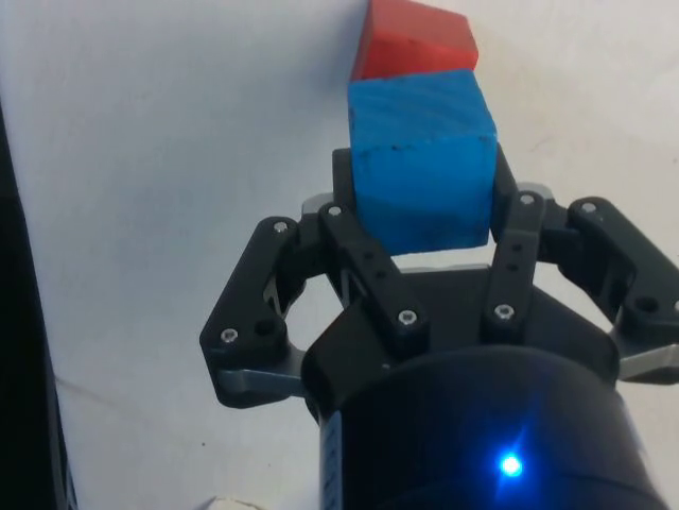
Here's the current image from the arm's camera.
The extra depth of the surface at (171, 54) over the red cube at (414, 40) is 5.6 cm.
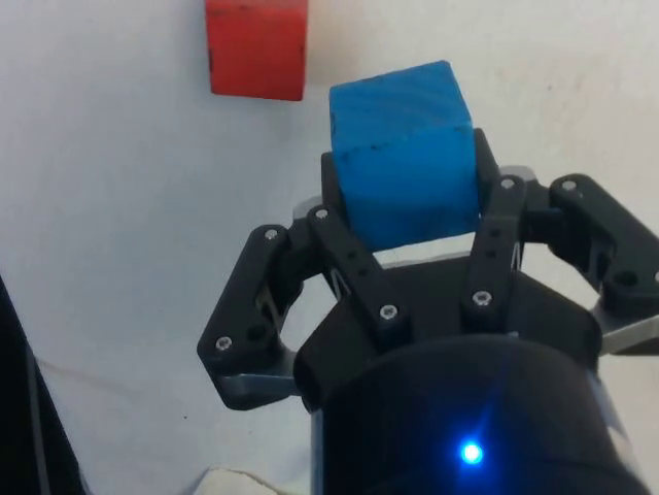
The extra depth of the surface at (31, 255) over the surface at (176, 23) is 11.2 cm.
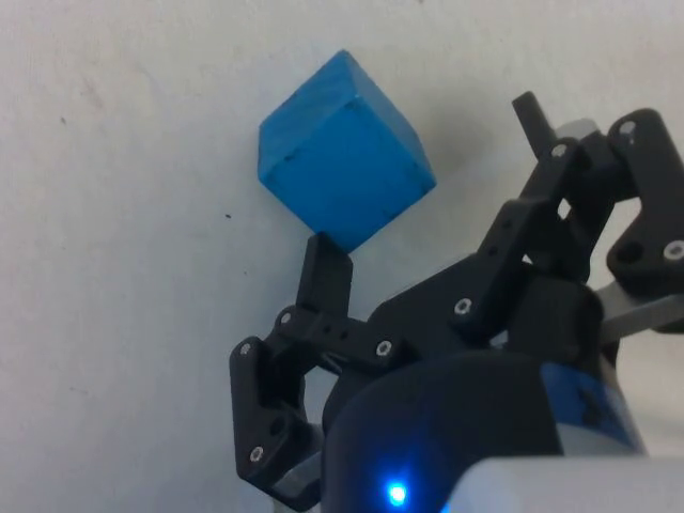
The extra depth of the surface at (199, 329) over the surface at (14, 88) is 7.9 cm.
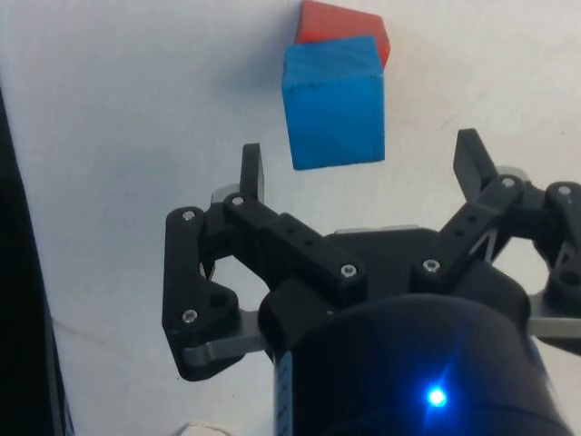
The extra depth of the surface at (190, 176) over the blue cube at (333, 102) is 17.4 cm.
